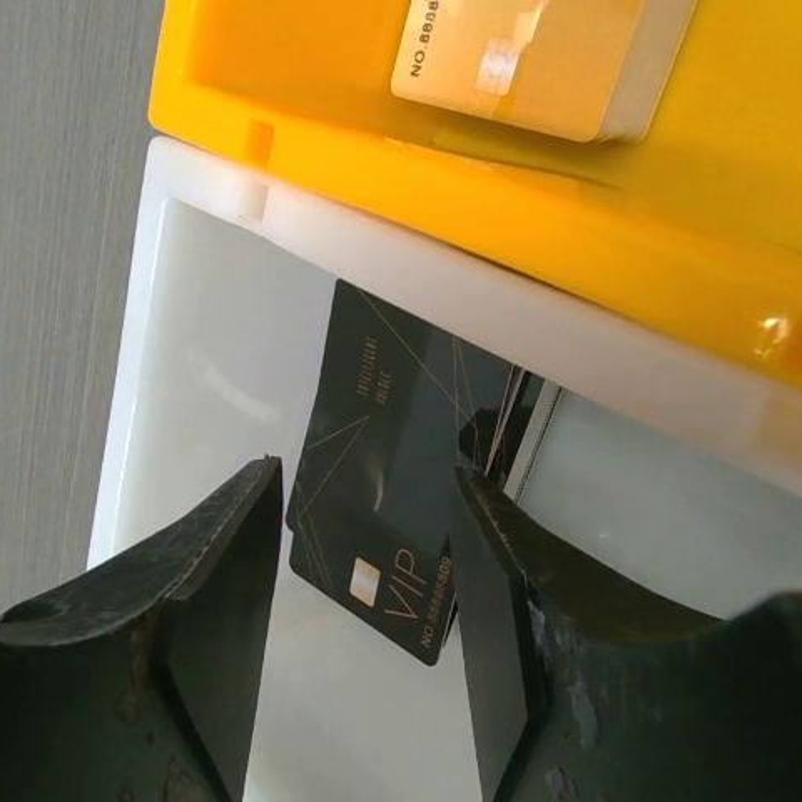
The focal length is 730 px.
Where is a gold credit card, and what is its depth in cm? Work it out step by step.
Location: (543, 65)
Edge pixels: (395, 71), (669, 71)
Apparent size = 669 - 395 = 274 px
Physical size ≈ 5.8 cm
Distance from the camera = focal length × physical size / apparent size = 730 × 5.8 / 274 = 15.5 cm
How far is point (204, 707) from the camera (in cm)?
8.7
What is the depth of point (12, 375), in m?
0.378
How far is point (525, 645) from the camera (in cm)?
7.6
